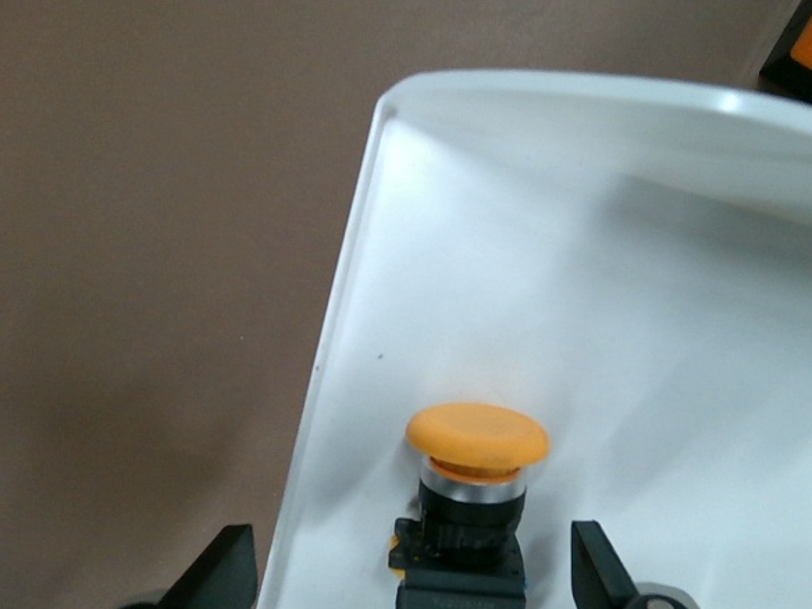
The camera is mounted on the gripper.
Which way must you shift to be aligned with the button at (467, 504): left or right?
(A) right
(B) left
A
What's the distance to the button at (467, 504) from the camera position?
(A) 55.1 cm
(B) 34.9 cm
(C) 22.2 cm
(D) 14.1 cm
D
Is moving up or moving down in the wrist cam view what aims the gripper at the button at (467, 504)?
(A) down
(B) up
B
